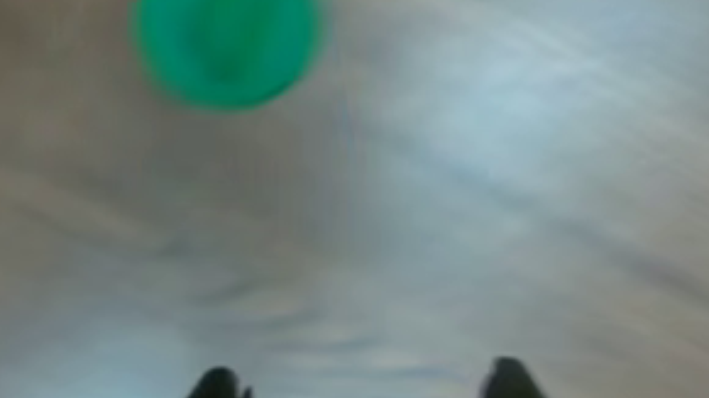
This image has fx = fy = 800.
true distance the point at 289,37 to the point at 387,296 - 0.148 m
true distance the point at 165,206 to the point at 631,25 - 0.228 m
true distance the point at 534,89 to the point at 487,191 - 0.051 m
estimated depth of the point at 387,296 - 0.374 m
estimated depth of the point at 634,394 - 0.383 m
